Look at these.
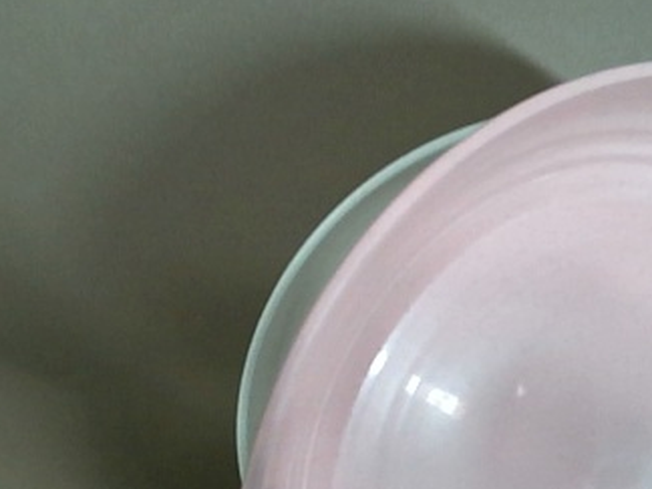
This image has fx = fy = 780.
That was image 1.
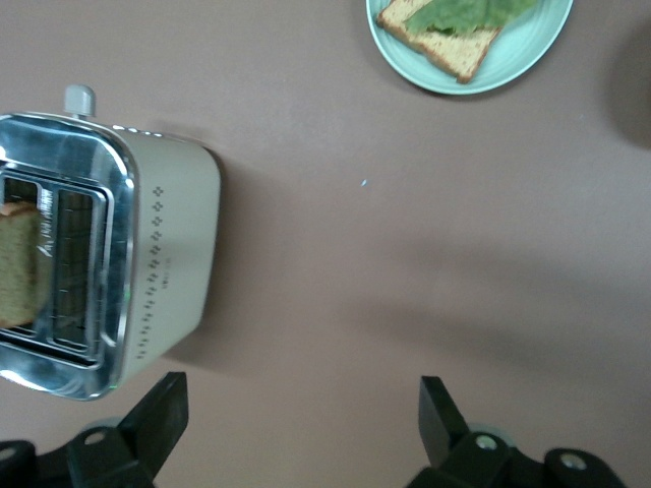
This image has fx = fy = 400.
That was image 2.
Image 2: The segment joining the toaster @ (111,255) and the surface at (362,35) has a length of 341 mm.
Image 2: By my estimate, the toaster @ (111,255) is 323 mm from the camera.
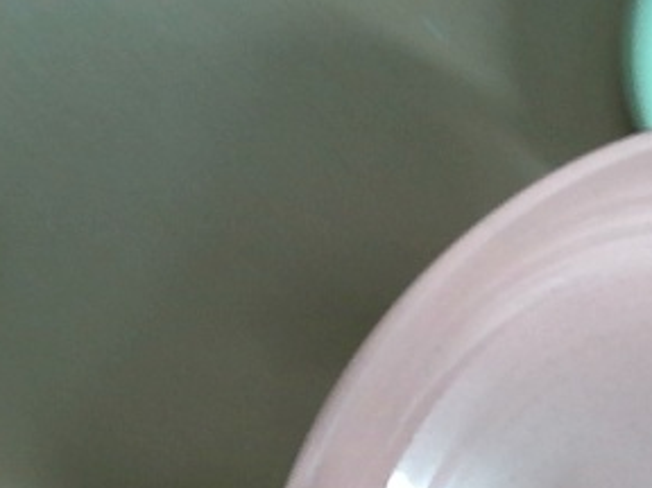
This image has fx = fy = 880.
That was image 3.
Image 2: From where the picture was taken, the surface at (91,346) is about 345 mm away.
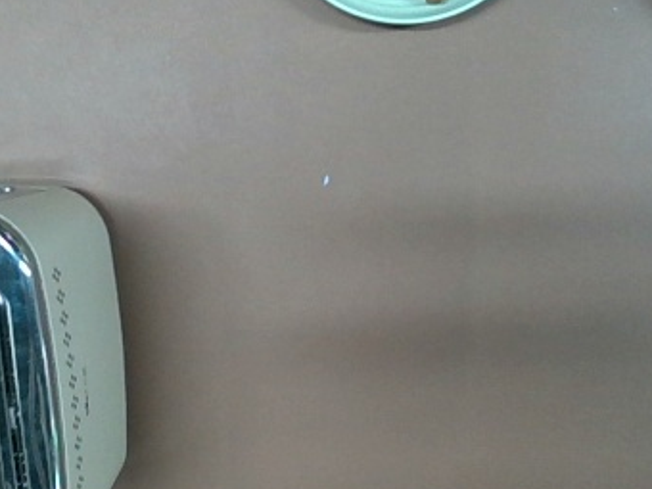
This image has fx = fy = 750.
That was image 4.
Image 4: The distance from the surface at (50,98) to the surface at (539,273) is 394 mm.
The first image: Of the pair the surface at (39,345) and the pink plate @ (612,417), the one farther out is the surface at (39,345).
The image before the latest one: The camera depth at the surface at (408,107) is 316 mm.
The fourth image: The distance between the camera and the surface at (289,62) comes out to 554 mm.
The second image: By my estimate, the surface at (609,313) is 438 mm from the camera.
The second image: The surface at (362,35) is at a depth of 431 mm.
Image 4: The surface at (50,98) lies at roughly 550 mm from the camera.
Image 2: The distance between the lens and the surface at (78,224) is 342 mm.
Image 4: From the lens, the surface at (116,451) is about 531 mm away.
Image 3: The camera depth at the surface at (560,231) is 165 mm.
